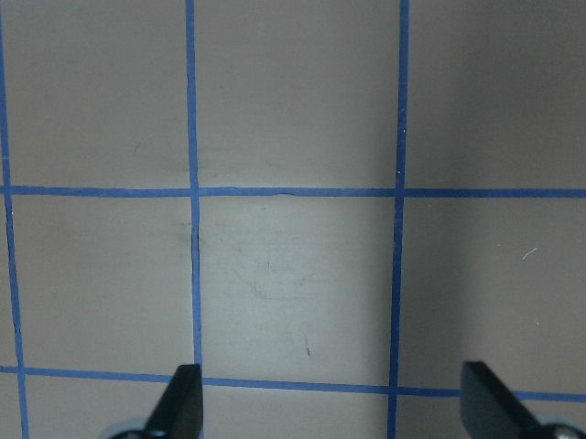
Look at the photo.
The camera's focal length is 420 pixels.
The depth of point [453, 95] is forty-seven centimetres.
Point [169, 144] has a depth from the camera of fifty centimetres.
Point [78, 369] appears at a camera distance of fifty-five centimetres.
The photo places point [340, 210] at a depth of forty-nine centimetres.
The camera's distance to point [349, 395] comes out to fifty-two centimetres.
